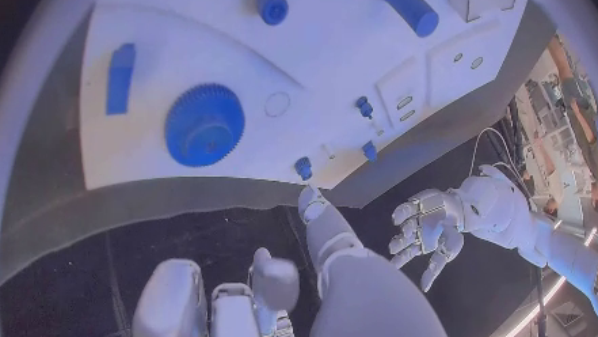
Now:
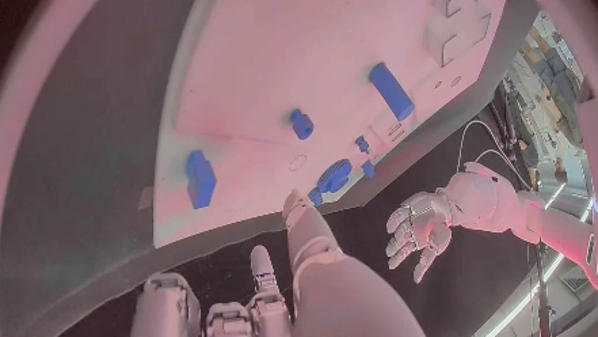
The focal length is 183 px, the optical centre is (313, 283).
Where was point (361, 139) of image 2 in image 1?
[364, 100]
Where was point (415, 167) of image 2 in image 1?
[419, 174]
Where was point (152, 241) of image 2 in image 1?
[83, 179]
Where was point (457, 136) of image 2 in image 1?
[467, 146]
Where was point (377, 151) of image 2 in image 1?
[382, 129]
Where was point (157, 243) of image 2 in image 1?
[89, 184]
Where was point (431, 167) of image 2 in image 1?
[436, 177]
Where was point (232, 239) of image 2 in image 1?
[196, 205]
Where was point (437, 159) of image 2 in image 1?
[442, 169]
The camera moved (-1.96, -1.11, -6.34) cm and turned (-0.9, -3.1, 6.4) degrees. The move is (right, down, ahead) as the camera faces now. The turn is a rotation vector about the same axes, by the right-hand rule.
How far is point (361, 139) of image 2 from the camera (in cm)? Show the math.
Same point in image 1: (364, 100)
Lens distortion: too large to triangulate
Estimated depth ~ 21.8 cm
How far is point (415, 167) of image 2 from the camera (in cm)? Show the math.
Same point in image 1: (419, 174)
Lens distortion: too large to triangulate
Estimated depth ~ 64.0 cm
